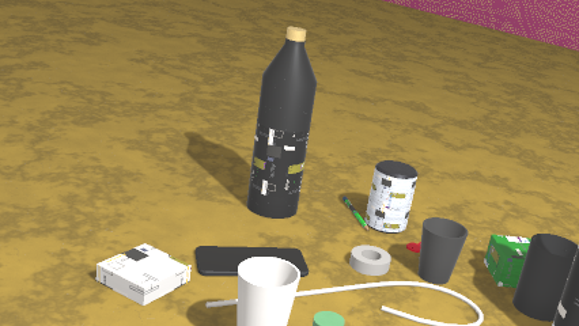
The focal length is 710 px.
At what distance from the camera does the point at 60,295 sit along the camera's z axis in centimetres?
92.0

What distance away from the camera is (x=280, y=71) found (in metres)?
1.129

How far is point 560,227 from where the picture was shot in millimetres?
1339

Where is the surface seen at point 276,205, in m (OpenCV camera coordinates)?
(-0.021, 0.072, 1.199)

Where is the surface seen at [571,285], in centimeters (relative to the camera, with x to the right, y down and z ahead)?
(36.5, 15.9, 88.4)

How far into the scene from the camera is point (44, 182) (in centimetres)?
122.0

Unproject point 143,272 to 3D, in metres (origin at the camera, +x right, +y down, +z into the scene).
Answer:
(-0.188, 0.142, 0.943)

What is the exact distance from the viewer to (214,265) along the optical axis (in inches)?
40.13

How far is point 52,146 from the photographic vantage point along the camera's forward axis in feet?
4.501

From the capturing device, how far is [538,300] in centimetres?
99.4

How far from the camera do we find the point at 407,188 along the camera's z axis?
1.180m

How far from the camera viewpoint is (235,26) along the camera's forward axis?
105.75 inches
